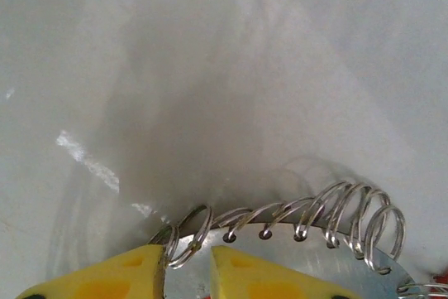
**By how much should the gripper move forward to bring its tips level with the grey metal disc? No need to be exact.**
about 1 centimeter

**how far left-right is the grey metal disc relative to the hand
No need to be exact.**
right by 4 centimeters

